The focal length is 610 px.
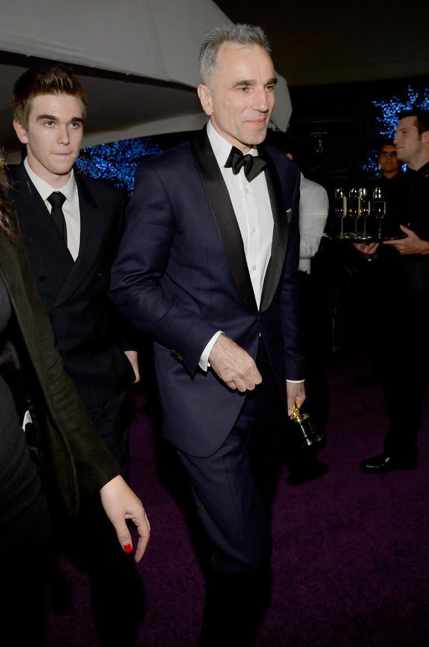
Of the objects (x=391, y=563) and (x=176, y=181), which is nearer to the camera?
(x=176, y=181)

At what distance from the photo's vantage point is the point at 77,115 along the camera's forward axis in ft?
7.34

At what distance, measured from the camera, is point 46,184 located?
221 centimetres

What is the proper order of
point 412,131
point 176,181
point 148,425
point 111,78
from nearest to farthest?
point 176,181, point 111,78, point 412,131, point 148,425

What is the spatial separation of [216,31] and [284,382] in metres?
1.21

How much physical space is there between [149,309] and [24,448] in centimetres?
71

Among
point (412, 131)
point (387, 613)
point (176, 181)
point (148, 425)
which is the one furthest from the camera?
point (148, 425)

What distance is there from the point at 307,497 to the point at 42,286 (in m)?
2.10

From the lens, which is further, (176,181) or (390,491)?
(390,491)

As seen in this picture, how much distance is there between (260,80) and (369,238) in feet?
5.88

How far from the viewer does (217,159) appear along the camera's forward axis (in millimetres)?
2051

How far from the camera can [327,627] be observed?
2.39 metres

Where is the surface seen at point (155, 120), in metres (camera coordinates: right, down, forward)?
(-0.42, -1.43, 4.32)

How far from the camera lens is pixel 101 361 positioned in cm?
227

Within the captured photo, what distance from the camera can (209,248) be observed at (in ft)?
6.37

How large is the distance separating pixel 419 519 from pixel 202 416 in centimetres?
177

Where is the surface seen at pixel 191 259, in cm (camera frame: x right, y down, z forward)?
(-7, -21, 196)

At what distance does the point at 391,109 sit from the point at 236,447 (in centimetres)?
1491

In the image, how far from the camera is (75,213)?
228 cm

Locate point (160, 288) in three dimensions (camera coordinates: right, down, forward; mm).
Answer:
(-173, -112, 1946)

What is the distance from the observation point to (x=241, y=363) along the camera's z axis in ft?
5.90

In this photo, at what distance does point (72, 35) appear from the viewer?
2463mm
